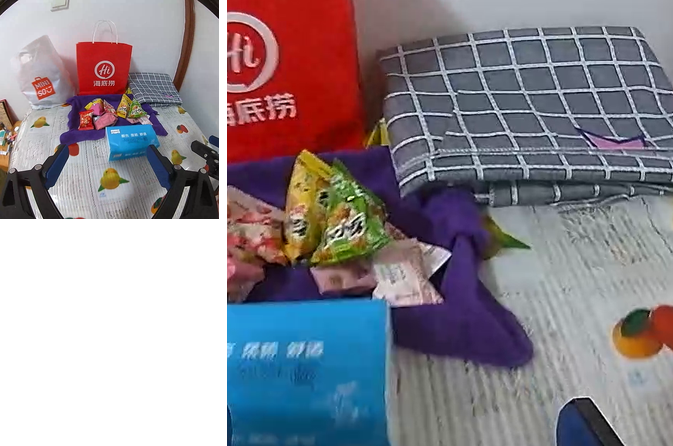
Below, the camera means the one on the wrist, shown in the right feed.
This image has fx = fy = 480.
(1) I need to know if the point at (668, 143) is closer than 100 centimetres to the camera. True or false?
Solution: True.
